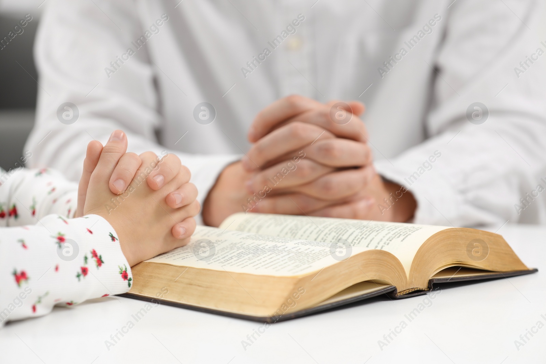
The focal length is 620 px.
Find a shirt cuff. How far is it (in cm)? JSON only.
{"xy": [98, 259], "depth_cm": 44.6}
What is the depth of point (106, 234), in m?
0.460
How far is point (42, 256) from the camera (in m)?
0.419
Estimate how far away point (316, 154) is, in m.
0.639
